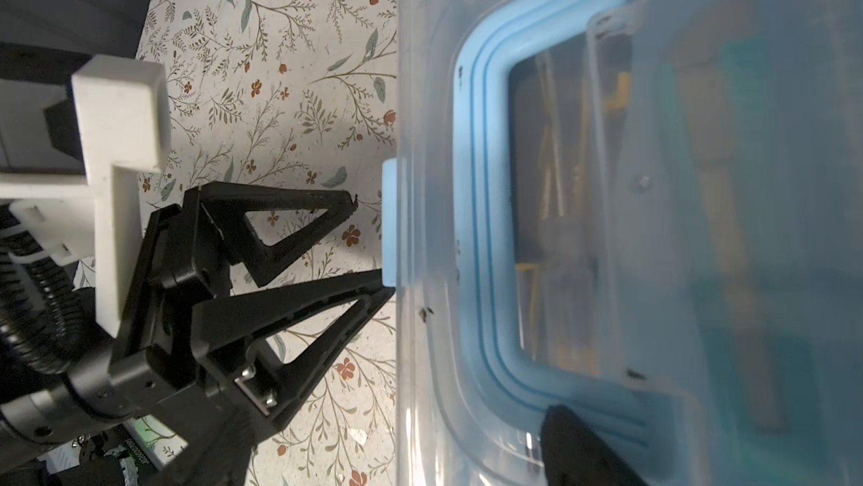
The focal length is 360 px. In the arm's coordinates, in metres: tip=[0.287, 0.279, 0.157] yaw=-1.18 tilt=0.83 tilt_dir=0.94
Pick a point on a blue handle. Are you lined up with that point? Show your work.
Blue handle: pixel (481, 218)
Where the gripper would land if lowered vertically: (512, 356)
Gap right in the picture ≈ 0.021 m, ignoring height (the point only appears left of the landing spot because of the viewpoint)
Gap up in the picture ≈ 0.054 m
Picture right, in the arm's axes = (cos(yaw), sin(yaw)) = (cos(-1.18), sin(-1.18)) = (0.381, -0.925)
Picture up, in the arm's axes = (-sin(yaw), cos(yaw)) = (0.925, 0.381)
Move = gap right · picture right + gap up · picture up = 0.021 · (0.381, -0.925) + 0.054 · (0.925, 0.381) = (0.058, 0.001) m
Target = tip + move = (0.287, 0.279) + (0.058, 0.001) = (0.345, 0.280) m
Length of the move = √(0.058² + 0.001²) = 0.058 m
Lined up (within 0.02 m)? 0.058 ≥ 0.02, so no
